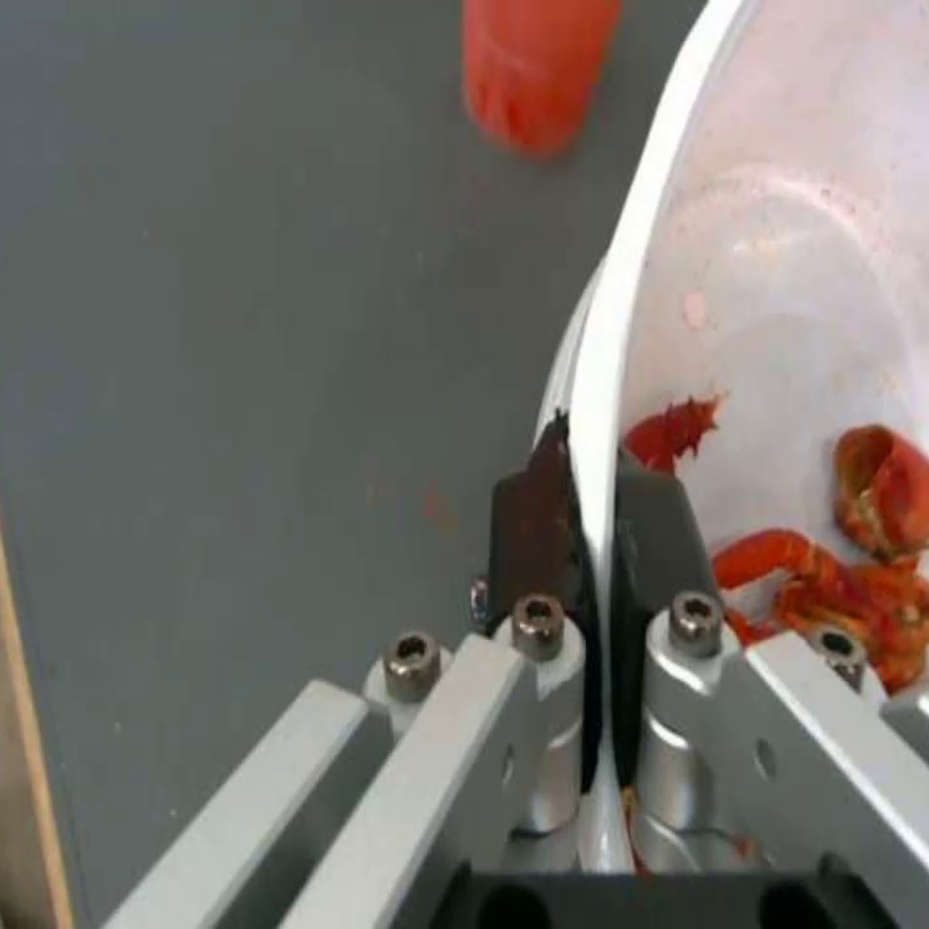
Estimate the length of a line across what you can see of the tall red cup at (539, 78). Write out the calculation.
True size ≈ 5.8 cm
Endpoints: (462, 78), (598, 78)
Size in the image = 598 − 462 = 136 px
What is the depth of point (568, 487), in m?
0.115
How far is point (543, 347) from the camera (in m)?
0.250
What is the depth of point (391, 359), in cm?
23.7
